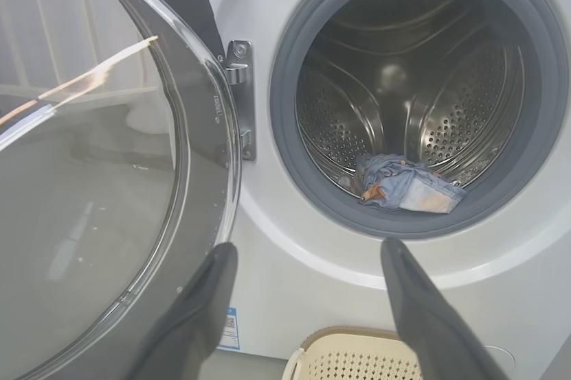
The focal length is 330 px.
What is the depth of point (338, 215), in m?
0.43
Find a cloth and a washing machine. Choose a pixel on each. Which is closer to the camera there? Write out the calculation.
Cloth: pixel (398, 182), depth ≈ 45.0 cm
Washing machine: pixel (518, 106), depth ≈ 38.4 cm
Depths: 38.4 < 45.0
Answer: washing machine
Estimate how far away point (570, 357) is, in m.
0.59
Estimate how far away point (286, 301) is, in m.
0.49
